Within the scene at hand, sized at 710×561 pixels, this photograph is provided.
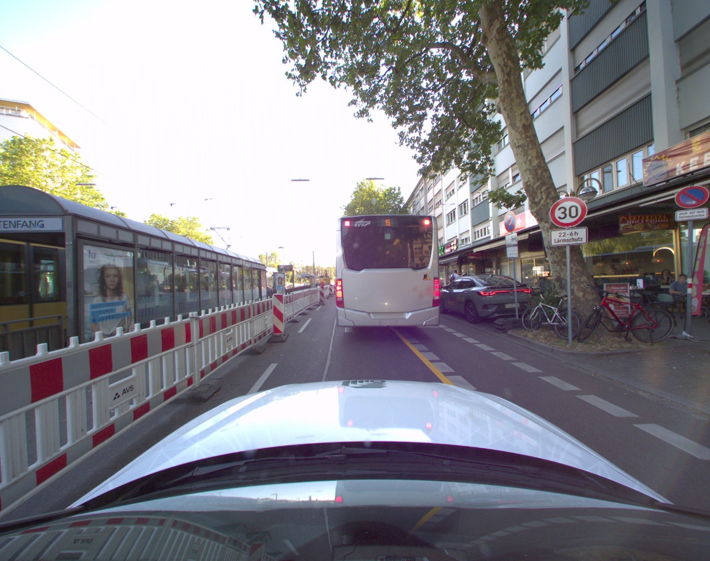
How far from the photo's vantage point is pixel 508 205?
22.8 ft

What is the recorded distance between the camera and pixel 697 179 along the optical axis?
20.5ft

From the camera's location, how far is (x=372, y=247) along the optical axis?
21.1 ft

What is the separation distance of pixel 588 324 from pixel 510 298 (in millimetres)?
2780

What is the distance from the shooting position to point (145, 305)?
9.18ft

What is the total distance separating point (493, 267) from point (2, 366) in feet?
71.6

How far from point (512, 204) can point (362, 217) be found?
13.3ft

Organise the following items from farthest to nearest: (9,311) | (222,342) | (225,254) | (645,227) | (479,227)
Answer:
(479,227) → (225,254) → (645,227) → (9,311) → (222,342)

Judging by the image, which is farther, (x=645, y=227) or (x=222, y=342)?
(x=645, y=227)

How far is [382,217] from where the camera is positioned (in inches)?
253

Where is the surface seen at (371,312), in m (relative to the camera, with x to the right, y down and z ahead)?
(0.40, 0.76, 6.44)

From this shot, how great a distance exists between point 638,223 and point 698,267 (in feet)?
11.2

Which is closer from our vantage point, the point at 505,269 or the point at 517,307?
the point at 517,307

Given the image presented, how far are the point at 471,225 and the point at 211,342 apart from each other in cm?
2269

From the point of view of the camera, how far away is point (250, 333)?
5.81 metres

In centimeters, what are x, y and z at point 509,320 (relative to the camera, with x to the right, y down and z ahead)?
(428, 109, 736)

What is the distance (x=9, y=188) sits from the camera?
184 inches

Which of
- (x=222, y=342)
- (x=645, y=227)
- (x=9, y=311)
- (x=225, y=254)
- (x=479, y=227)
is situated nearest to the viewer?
(x=222, y=342)

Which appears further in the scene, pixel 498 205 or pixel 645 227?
pixel 645 227

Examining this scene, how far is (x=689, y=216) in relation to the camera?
7953 millimetres

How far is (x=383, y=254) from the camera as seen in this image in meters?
6.38

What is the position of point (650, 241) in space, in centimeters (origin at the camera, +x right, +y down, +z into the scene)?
(1507, -197, 1339)

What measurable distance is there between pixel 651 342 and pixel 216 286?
12.1 meters
